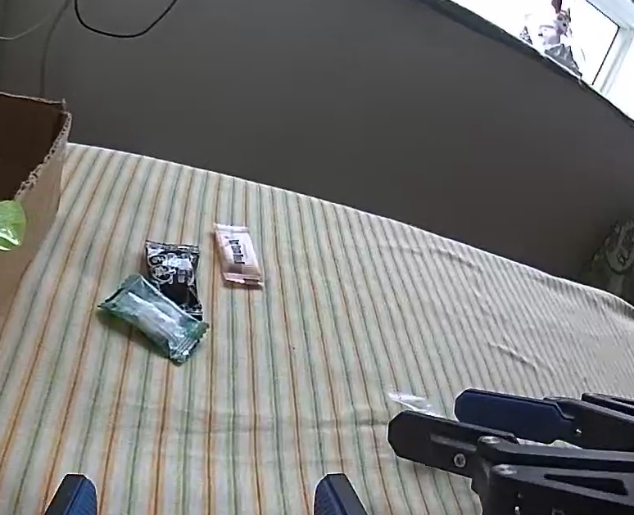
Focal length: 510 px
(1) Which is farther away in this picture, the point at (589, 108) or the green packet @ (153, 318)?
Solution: the point at (589, 108)
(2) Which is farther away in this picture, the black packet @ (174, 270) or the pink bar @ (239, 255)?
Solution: the pink bar
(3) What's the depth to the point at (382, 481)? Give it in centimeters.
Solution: 19.5cm
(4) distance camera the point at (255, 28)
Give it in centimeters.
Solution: 64.1cm
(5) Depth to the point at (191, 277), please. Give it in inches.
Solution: 9.3in
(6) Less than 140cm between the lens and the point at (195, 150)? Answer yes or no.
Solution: yes
